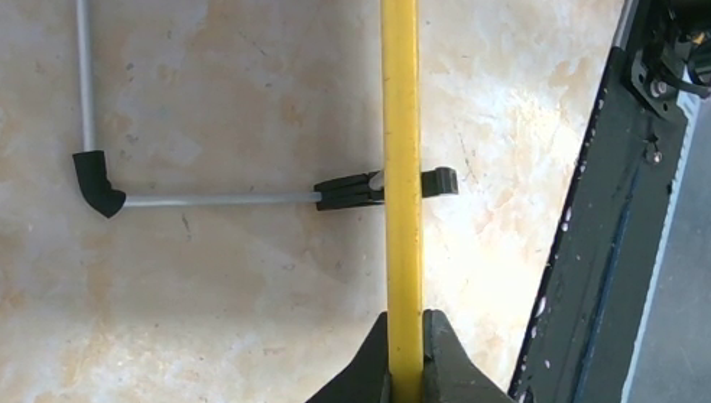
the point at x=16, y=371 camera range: 23.0 centimeters.
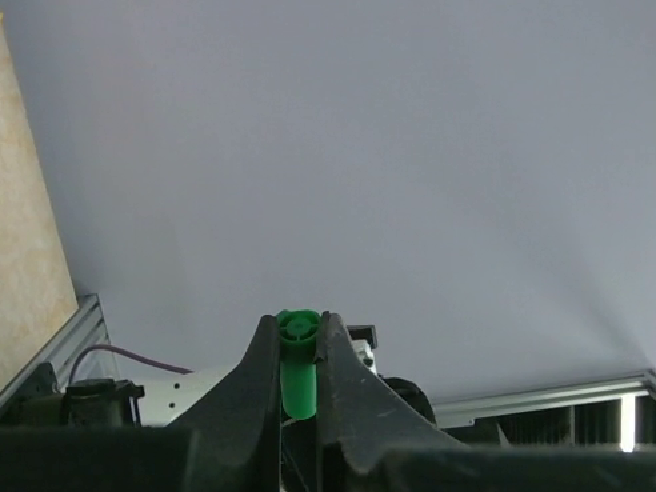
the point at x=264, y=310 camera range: 95.7 centimeters.
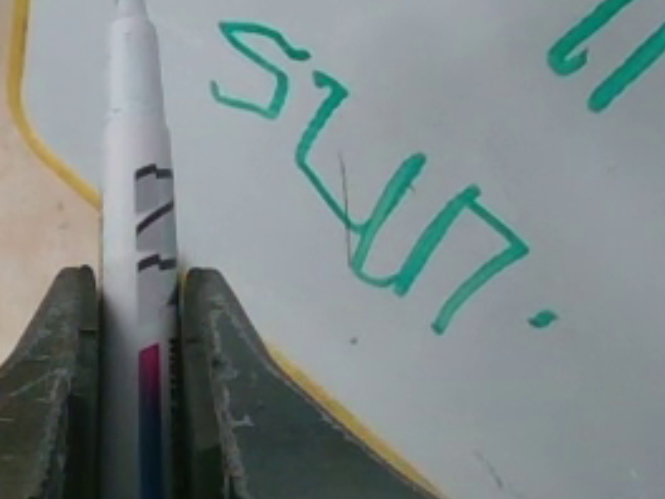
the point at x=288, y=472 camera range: 8.2 centimeters.
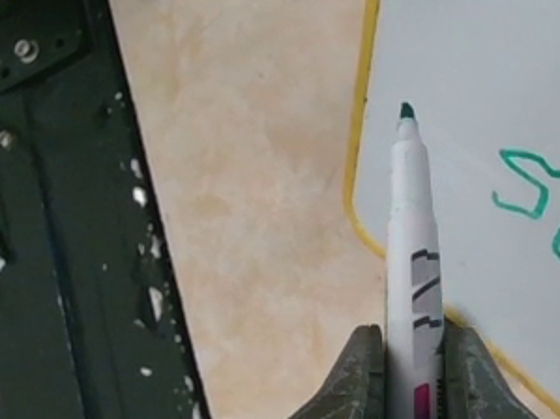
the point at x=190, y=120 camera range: 46.3 centimeters.
